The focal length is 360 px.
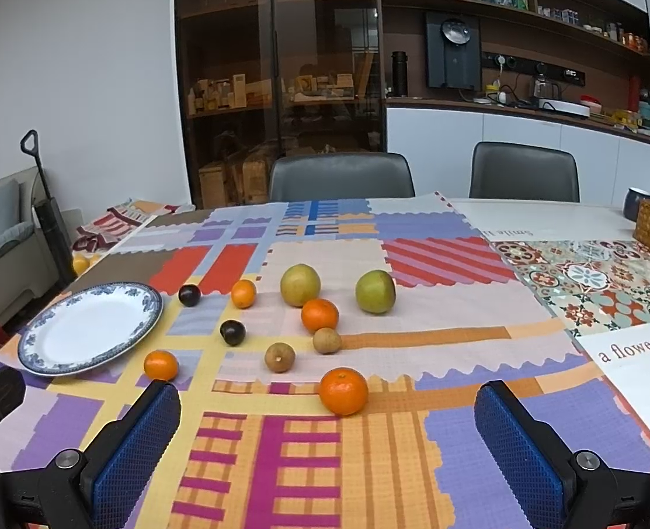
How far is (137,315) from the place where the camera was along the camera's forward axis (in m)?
0.419

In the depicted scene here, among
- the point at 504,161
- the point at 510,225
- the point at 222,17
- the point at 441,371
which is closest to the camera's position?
the point at 441,371

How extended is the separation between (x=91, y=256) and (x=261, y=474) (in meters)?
1.420

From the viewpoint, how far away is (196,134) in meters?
1.436

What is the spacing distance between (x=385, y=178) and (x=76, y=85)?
6.105 ft

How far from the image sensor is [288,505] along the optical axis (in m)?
0.204

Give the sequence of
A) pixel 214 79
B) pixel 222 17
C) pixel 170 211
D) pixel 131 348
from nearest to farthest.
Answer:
pixel 131 348, pixel 222 17, pixel 214 79, pixel 170 211

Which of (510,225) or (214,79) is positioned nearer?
(510,225)

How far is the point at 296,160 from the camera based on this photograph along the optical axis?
913 mm

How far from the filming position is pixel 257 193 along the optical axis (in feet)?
5.214

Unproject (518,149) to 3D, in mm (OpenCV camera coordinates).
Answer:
(599, -361, 962)

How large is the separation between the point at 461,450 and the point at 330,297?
0.856ft

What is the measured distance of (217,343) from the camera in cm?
37.6

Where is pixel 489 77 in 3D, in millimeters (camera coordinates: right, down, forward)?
(821, -948, 1504)

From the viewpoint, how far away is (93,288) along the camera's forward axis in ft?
1.568

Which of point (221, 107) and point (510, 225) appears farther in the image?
point (221, 107)

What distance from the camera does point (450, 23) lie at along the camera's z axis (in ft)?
4.413

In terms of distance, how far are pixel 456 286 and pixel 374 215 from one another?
33.1cm

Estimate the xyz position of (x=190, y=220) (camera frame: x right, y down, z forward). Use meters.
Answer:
(-0.316, -0.105, 0.800)

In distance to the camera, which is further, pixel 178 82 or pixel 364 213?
pixel 178 82

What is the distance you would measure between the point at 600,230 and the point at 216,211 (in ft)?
3.053

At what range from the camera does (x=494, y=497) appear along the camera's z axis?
192 millimetres

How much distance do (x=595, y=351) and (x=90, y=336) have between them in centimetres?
60.8
